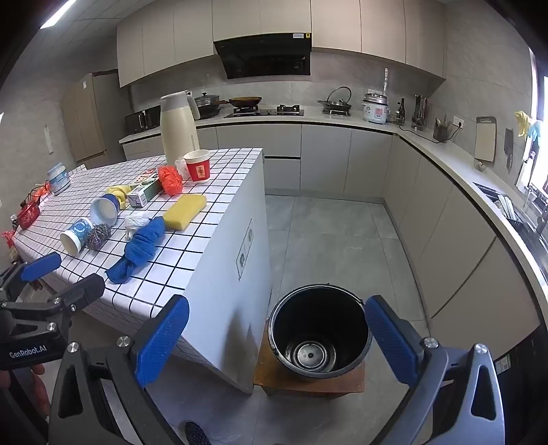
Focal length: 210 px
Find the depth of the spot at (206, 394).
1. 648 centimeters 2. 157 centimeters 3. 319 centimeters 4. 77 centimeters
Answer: 4. 77 centimeters
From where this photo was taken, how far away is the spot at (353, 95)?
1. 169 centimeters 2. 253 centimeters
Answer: 1. 169 centimeters
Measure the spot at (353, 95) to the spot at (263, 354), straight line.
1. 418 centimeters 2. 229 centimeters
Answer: 2. 229 centimeters
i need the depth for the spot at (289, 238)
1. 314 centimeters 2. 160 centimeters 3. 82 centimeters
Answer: 2. 160 centimeters
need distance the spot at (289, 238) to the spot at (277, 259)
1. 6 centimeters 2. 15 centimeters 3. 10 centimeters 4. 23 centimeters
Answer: 4. 23 centimeters
